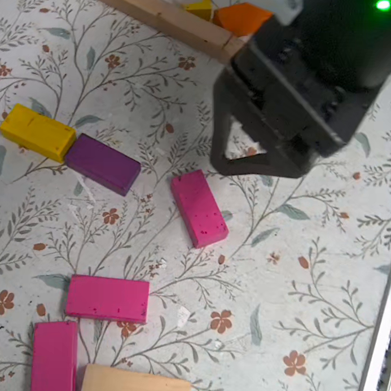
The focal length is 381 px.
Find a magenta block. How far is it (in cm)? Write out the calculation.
Location: (52, 372)
Endpoints: (31, 369), (76, 372)
Size in pixels = √((76 - 31)² + (372 - 369)²) = 45 px
True size ≈ 3.1 cm
Distance from the camera = focal length × true size / size in pixels = 381 × 3.1 / 45 = 26.2 cm
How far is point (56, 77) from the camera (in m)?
0.369
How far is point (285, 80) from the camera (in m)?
0.173
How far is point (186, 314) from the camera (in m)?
0.297
